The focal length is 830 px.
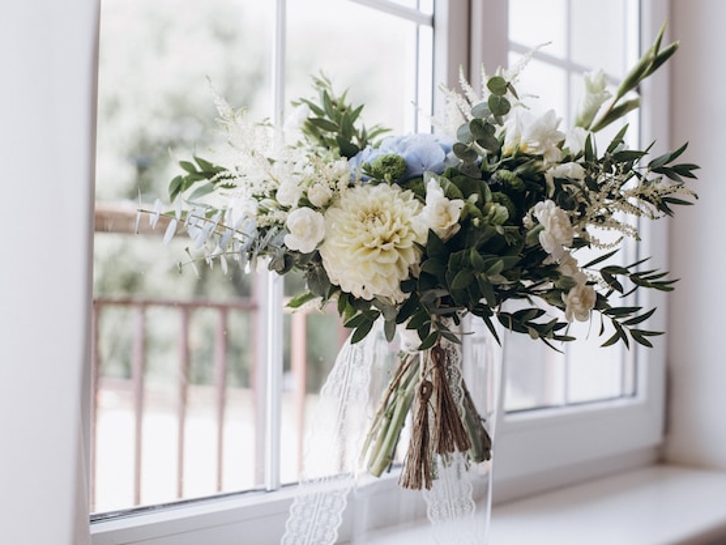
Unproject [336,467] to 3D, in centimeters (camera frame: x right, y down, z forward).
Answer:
(-3, 22, 95)

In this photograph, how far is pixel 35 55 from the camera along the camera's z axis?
0.72 meters

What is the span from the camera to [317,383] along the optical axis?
164 inches

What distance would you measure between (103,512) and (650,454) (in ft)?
4.31

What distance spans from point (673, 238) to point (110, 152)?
240 cm

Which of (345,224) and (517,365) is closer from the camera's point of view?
(345,224)

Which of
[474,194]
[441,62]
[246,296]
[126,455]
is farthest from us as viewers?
[246,296]

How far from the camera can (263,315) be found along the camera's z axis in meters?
1.36

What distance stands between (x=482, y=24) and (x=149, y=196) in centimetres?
252

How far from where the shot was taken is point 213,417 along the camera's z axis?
343cm

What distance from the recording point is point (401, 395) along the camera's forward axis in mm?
958

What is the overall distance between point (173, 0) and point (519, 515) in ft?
12.8

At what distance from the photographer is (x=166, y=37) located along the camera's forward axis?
16.5ft

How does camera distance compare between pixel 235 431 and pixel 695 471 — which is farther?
pixel 235 431

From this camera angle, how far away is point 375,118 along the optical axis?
13.7 feet

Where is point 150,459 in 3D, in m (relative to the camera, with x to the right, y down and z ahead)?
(-0.66, 0.58, 2.59)

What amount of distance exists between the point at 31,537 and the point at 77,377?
0.14 metres

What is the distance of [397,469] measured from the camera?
102cm

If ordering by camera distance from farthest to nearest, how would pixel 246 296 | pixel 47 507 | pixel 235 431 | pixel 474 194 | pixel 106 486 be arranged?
pixel 246 296 > pixel 235 431 > pixel 106 486 > pixel 474 194 > pixel 47 507

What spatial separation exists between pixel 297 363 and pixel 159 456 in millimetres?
596

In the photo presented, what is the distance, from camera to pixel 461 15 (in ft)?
4.64

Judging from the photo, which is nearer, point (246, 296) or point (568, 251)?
point (568, 251)

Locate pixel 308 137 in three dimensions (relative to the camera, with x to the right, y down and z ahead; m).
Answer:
(-0.07, -0.18, 1.08)
